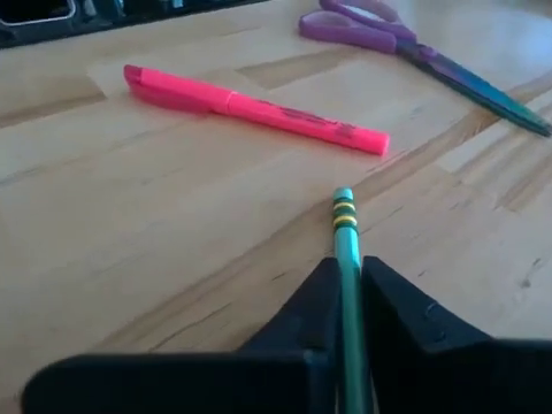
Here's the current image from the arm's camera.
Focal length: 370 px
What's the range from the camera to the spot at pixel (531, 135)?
Roughly 0.172 m

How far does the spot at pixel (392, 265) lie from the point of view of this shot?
Roughly 0.115 m

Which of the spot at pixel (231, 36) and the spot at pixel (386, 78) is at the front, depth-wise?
The spot at pixel (386, 78)

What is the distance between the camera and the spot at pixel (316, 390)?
Roughly 0.042 m

